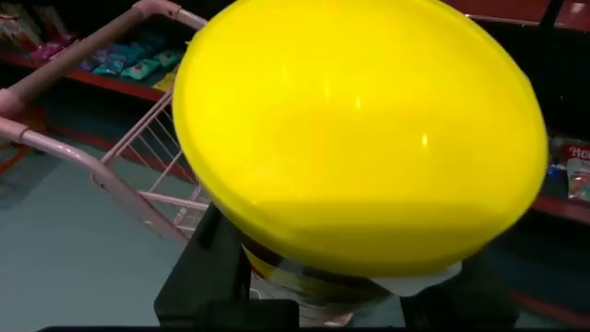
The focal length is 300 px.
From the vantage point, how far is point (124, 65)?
1.189m

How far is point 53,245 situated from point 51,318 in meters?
0.336

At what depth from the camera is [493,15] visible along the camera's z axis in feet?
1.602

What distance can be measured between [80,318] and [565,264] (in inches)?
69.86

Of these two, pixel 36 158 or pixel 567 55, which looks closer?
pixel 567 55

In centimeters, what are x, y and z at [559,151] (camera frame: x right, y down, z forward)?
(67.8, -4.7, 77.1)

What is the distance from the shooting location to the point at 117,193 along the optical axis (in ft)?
1.493

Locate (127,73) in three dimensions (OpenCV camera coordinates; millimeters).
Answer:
(-650, -375, 1159)

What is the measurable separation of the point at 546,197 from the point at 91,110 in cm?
217.2

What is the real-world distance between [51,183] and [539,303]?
85.94 inches

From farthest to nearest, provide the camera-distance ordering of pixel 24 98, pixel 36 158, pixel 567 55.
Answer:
pixel 36 158 → pixel 567 55 → pixel 24 98

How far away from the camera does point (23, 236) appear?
1393 millimetres

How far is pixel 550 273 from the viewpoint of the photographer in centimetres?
100.9

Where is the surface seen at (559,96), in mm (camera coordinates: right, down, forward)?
(731, -204, 832)

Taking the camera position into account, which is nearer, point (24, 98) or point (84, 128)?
point (24, 98)

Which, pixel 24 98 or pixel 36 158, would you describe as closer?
pixel 24 98

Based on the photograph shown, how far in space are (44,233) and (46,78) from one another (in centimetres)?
126.7

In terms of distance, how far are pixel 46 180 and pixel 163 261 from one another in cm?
88.9

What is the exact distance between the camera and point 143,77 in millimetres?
1136

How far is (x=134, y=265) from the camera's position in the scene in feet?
4.163

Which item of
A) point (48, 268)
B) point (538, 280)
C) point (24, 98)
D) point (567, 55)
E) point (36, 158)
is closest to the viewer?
point (24, 98)

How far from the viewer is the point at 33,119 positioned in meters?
1.875

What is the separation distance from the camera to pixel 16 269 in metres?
1.295
